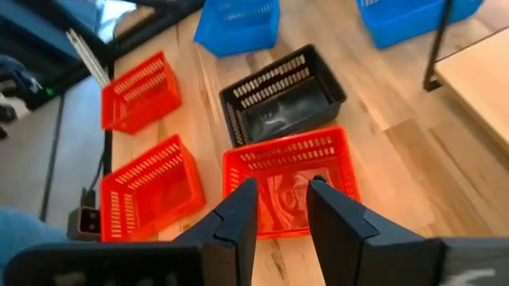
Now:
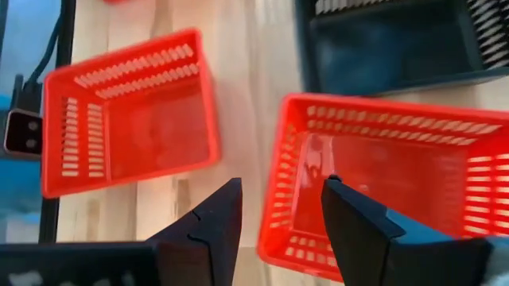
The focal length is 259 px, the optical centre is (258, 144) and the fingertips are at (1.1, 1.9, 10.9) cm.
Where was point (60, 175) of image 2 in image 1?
[110, 236]
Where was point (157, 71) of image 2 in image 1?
[162, 163]
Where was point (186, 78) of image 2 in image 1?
[179, 163]
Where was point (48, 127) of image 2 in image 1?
[103, 210]
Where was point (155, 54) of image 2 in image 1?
[158, 153]
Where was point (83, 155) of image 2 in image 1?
[124, 224]
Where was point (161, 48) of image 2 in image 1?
[161, 149]
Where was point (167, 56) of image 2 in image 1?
[165, 152]
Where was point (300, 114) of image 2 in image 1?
[238, 161]
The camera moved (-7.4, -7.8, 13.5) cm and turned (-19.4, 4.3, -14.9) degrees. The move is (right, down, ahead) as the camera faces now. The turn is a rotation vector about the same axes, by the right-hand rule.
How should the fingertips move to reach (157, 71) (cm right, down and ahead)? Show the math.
In image 1: (162, 163)
Lens distortion: small
Corrected for the turn = (162, 163) rotated by (19.4, -4.3, 14.9) degrees = (144, 43)
Disparity in y = 43 - 71 = -28 px
Pixels from centre = 43 - 144 = -101 px
Depth = (focal length · move down - pixels from centre · move ahead) / disparity = (259 · (-7.8) - (-101) · 13.5) / (-28) = (-2020.2 - (-1363.5)) / (-28) = -656.7 / (-28) = 23.5 cm
Right of the camera = (x - centre x) · depth / focal length = (157 - 258) · 23.5 / 259 = -9.2 cm
Down from the camera = (y - centre y) · depth / focal length = (71 - 144) · 23.5 / 259 = -6.6 cm
Offset = (right, down, depth) - fingertips = (-9.2, -6.6, 23.5) - (1.1, 1.9, 10.9) = (-10.3, -8.5, 12.6) cm
Would the fingertips close on that exact spot? no
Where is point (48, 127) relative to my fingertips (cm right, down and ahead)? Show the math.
In image 1: (103, 210)
Lens distortion: small
Corrected for the turn = (103, 210) rotated by (19.4, -4.3, 14.9) degrees = (75, 76)
Disparity in y = 76 - 127 = -51 px
Pixels from centre = 76 - 144 = -68 px
Depth = (focal length · move down - pixels from centre · move ahead) / disparity = (259 · (-7.8) - (-68) · 13.5) / (-51) = (-2020.2 - (-918)) / (-51) = -1102.2 / (-51) = 21.6 cm
Right of the camera ≈ -17.9 cm
Down from the camera ≈ -1.4 cm
Offset = (right, down, depth) - fingertips = (-17.9, -1.4, 21.6) - (1.1, 1.9, 10.9) = (-19.0, -3.3, 10.7) cm
Would the fingertips close on that exact spot? no
